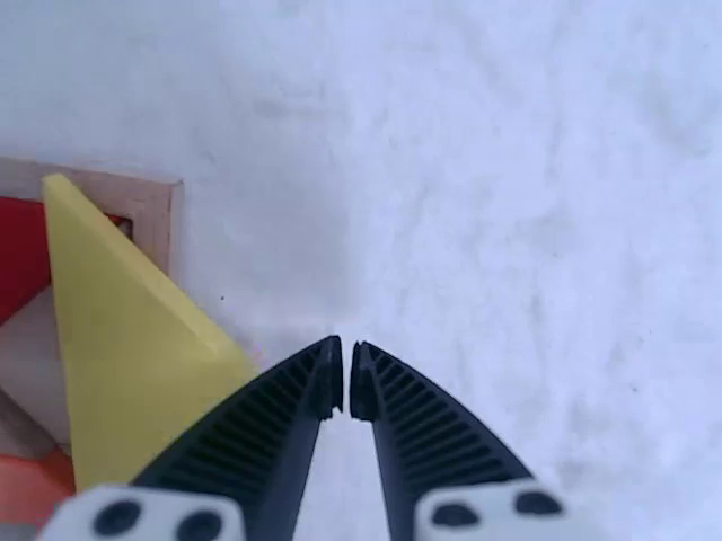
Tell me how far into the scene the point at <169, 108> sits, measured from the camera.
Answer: Measured from the camera, the point at <169, 108> is 122 millimeters away.
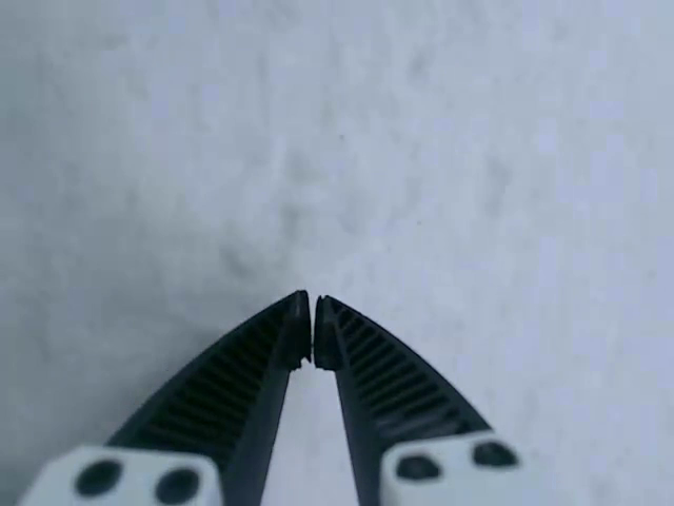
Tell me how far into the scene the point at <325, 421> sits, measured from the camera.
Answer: Measured from the camera, the point at <325, 421> is 135 millimeters away.
